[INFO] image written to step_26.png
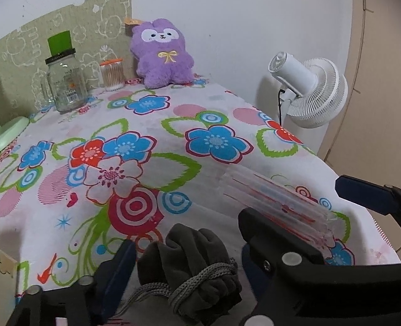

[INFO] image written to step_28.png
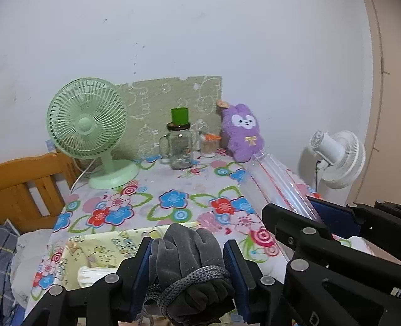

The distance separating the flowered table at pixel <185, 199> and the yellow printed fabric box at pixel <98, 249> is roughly 26.0 centimetres.
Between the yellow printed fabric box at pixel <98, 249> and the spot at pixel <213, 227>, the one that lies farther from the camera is the spot at pixel <213, 227>.
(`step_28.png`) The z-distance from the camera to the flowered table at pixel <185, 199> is 46.0 centimetres.
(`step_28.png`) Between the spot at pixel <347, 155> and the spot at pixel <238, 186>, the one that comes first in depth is the spot at pixel <238, 186>.
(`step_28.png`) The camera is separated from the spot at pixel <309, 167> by 95.3 centimetres.
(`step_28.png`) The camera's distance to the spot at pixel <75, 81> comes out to 35.4 centimetres.
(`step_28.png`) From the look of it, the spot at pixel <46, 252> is 28.7 centimetres from the camera.
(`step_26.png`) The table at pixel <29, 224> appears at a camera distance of 13.4 centimetres.
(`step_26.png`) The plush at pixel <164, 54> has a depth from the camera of 38.4 centimetres.
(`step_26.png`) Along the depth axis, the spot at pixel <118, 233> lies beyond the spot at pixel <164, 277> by 4.7 centimetres.
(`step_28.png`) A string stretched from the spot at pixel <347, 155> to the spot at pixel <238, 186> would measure 58.1 centimetres.
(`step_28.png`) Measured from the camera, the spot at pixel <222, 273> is 8.2 centimetres away.
